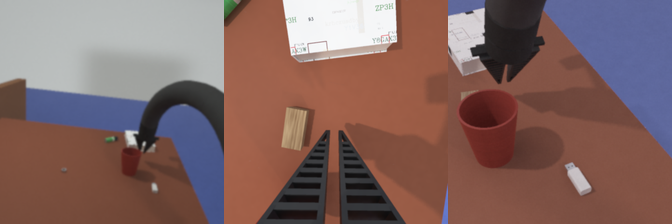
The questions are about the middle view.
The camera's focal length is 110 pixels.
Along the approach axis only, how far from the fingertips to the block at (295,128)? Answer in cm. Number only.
2.1

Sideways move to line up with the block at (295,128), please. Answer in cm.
5.6 left

